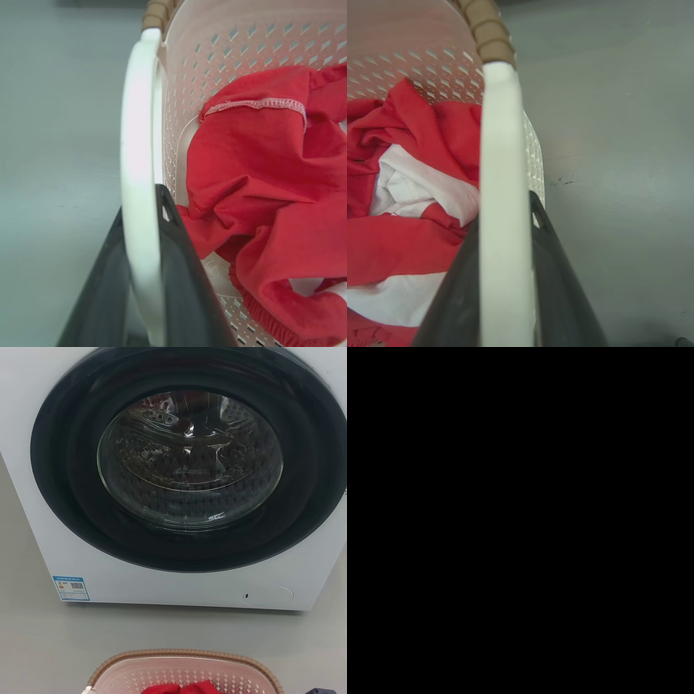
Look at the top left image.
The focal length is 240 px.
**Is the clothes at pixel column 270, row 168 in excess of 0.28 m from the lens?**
No

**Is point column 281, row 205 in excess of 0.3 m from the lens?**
No

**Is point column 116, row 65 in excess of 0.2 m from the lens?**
Yes

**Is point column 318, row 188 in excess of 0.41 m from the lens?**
No

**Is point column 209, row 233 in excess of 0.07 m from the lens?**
Yes

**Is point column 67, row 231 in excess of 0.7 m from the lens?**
No

